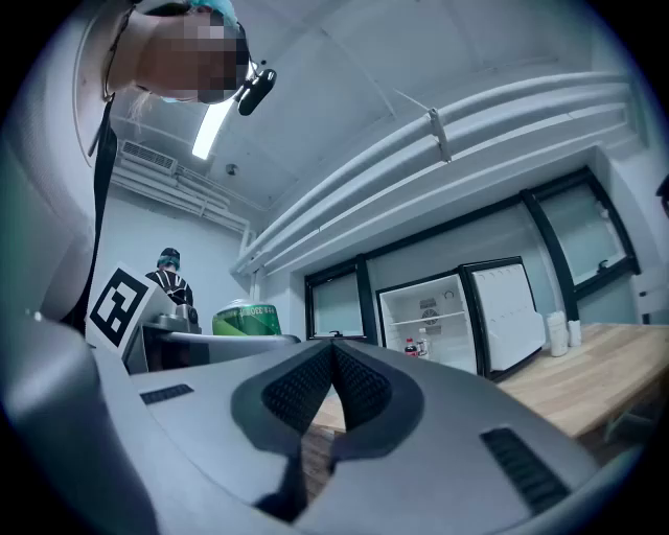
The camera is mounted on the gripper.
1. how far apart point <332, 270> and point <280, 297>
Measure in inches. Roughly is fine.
I get 32 inches.
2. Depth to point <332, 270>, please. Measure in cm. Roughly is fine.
Approximately 193 centimeters.
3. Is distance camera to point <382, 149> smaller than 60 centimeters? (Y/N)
N.
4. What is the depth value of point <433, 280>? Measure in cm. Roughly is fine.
It's 61 centimeters away.
